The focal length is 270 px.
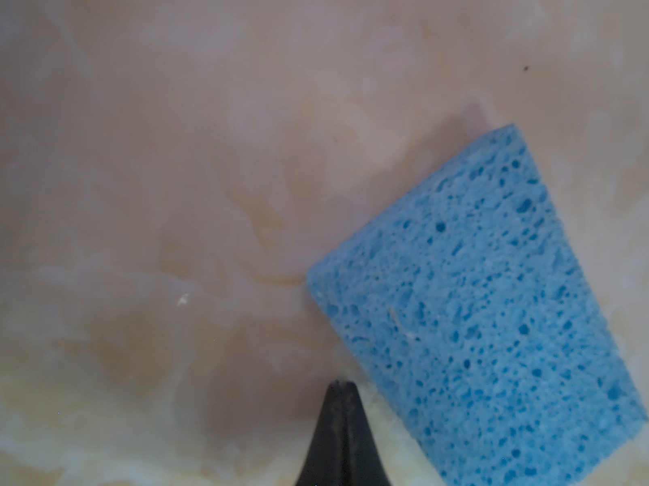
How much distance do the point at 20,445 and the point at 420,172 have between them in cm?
15.0

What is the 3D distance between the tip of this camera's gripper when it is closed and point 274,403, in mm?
23

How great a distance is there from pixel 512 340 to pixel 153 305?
11.4cm

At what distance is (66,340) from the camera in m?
0.09

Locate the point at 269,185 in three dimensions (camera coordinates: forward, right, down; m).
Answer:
(0.085, -0.017, -0.016)

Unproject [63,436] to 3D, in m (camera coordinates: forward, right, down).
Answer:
(0.092, -0.082, 0.057)

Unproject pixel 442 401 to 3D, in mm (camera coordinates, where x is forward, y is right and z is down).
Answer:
(86, 38, 48)

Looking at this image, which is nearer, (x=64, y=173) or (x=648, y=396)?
(x=64, y=173)

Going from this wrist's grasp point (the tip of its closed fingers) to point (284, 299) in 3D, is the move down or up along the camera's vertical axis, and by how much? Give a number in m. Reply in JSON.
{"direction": "up", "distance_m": 0.033}

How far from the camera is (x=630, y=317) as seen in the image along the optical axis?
0.10m

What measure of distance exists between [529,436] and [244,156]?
128mm

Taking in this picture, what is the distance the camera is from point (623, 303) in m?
0.10

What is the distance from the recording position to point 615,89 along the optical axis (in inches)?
3.47

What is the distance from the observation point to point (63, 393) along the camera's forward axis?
90 mm

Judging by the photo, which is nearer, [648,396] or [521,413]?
[521,413]

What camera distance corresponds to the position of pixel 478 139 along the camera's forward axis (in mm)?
85

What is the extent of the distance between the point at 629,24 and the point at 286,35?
11.5 cm

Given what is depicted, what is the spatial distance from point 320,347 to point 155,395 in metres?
0.06

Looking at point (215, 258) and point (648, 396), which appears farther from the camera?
point (648, 396)

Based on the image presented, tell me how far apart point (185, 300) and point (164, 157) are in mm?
40

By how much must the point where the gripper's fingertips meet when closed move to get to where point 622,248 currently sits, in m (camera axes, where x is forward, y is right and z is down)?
(0.002, 0.108, -0.048)

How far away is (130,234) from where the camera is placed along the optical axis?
8.4 cm

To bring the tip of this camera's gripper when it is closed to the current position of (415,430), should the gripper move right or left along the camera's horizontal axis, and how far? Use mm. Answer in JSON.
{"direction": "right", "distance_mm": 23}

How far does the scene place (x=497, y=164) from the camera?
0.255ft

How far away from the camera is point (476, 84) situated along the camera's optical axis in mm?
85
